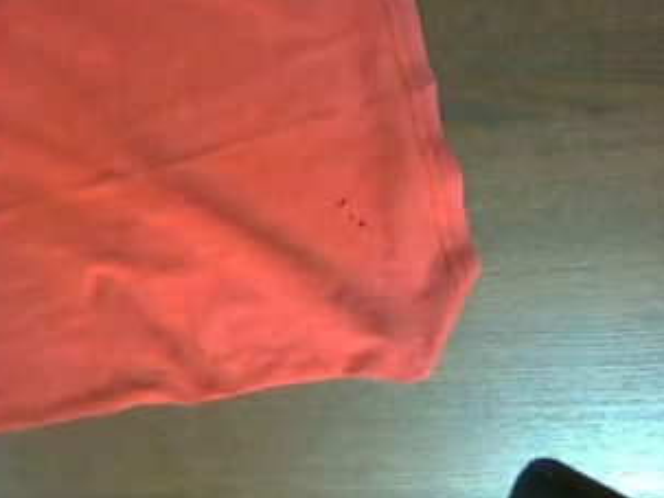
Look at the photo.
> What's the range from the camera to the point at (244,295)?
36.4 cm.
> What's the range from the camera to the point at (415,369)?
37.7 cm.
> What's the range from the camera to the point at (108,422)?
36.9 cm.
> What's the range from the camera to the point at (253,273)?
36.3 cm.
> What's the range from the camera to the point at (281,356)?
37.0 cm.
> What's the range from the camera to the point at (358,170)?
36.0 cm.
